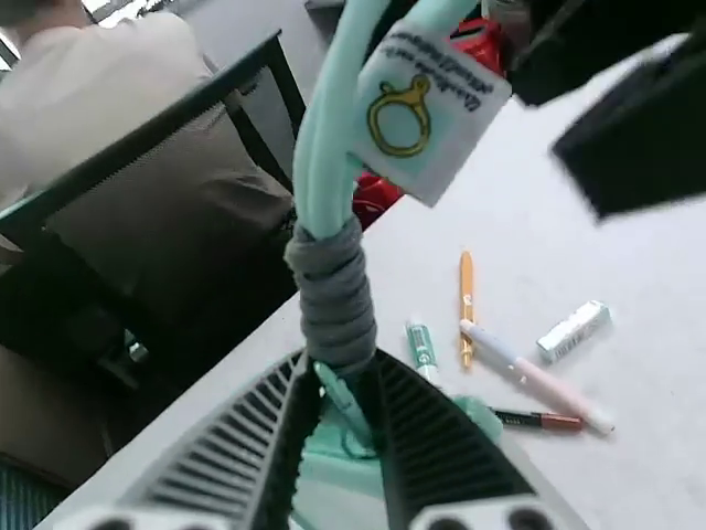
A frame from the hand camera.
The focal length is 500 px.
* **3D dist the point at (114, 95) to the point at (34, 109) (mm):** 118
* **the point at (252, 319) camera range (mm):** 878
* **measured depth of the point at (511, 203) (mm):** 554
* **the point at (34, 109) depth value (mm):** 773
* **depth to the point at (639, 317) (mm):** 381
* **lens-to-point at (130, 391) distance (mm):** 1599
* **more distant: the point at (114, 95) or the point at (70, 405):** point at (70, 405)
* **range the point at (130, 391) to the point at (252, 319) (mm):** 947
